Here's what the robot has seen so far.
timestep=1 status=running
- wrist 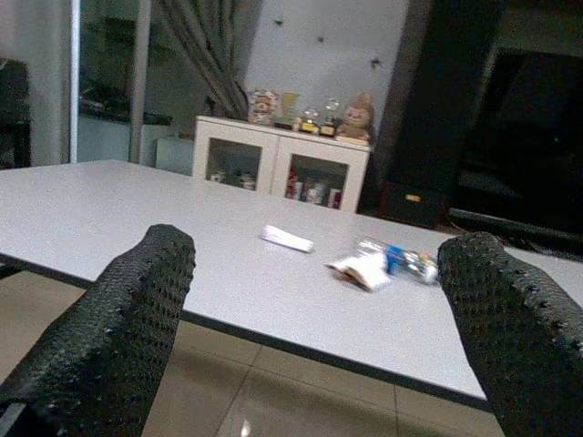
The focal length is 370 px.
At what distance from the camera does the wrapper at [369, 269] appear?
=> I'd say 23.5 inches.
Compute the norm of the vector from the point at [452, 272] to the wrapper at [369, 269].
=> Straight line: 20.1 inches.
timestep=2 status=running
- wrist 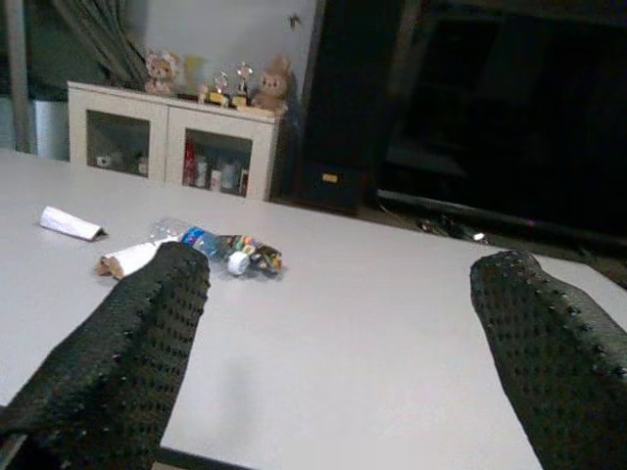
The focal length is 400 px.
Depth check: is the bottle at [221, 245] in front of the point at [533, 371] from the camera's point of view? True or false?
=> False
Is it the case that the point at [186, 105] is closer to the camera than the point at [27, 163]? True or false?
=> False
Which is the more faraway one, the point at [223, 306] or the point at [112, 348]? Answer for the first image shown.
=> The point at [223, 306] lies farther out.
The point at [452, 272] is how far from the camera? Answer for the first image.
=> The depth is 3.9 inches.
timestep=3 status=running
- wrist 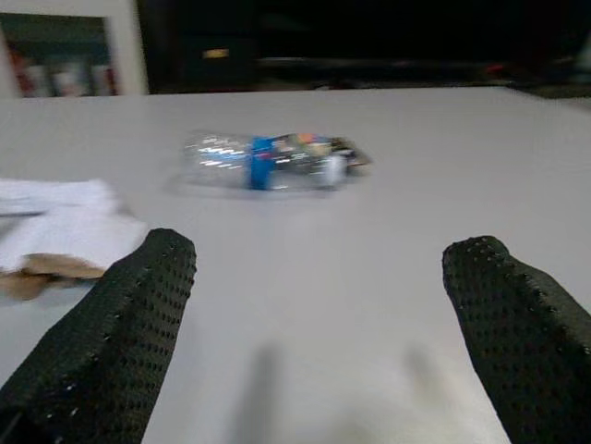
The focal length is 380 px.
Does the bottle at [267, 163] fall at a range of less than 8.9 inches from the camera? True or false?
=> False
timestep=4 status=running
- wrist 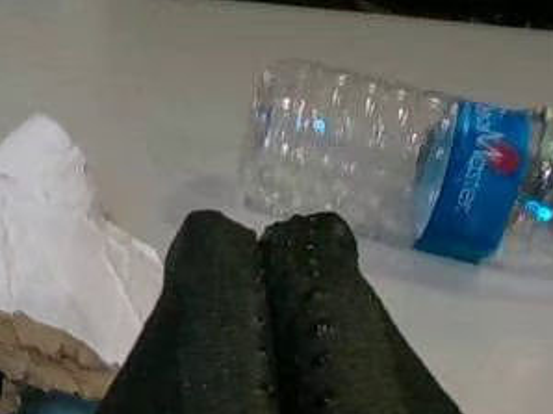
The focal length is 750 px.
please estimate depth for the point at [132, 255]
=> Roughly 7.6 inches from the viewpoint.
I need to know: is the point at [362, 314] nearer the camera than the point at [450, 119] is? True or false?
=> True
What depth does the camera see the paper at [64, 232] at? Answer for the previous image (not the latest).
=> The paper at [64, 232] sits about 9.9 inches away.
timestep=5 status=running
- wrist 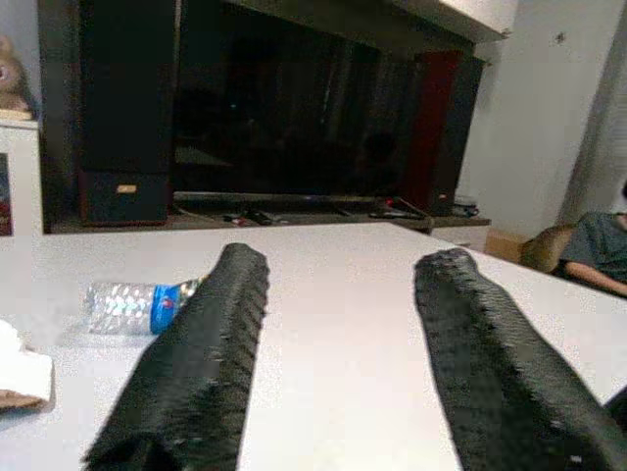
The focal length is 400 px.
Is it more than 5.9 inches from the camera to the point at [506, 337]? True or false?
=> False
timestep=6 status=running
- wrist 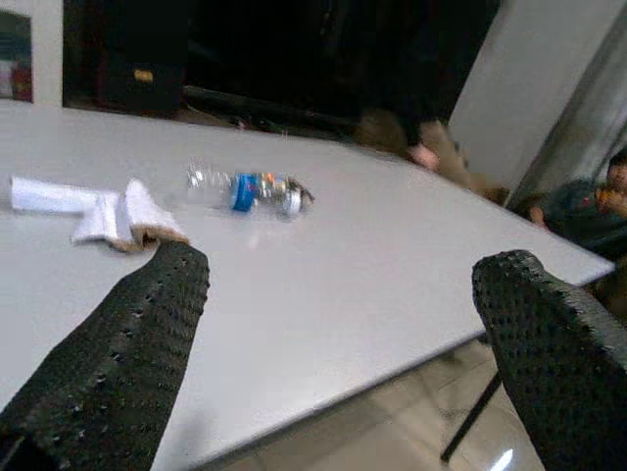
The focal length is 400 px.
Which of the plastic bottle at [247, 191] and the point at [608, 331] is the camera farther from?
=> The plastic bottle at [247, 191] lies farther out.
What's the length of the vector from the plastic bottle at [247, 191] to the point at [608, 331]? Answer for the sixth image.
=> It comes to 18.0 inches.
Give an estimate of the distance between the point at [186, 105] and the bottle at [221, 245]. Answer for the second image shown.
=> They're about 35.0 inches apart.
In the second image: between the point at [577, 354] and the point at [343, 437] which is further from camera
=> the point at [343, 437]
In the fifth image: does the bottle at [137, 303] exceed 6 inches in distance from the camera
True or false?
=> True
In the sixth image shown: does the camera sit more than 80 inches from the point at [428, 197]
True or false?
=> False
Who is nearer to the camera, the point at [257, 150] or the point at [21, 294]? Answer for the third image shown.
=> The point at [21, 294] is closest.
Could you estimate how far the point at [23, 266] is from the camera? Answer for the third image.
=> 8.8 inches from the camera.
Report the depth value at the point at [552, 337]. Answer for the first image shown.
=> Looks like 2.4 inches.
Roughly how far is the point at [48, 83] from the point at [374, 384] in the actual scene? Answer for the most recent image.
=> I'd say 43.0 inches.
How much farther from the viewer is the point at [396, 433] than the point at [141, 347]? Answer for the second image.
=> Roughly 10.1 inches farther from the camera.
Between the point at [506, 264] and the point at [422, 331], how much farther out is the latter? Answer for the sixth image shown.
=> The point at [422, 331] sits 11.7 inches further back.
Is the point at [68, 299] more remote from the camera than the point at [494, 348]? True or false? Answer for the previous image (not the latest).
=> True
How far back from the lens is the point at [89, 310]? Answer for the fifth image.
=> Somewhere near 14.9 inches.
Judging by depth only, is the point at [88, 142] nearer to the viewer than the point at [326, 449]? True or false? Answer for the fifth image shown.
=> False
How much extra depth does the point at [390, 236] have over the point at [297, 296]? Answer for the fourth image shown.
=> My estimate is 6.5 inches.
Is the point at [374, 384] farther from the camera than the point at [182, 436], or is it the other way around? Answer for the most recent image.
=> That would be the point at [374, 384].
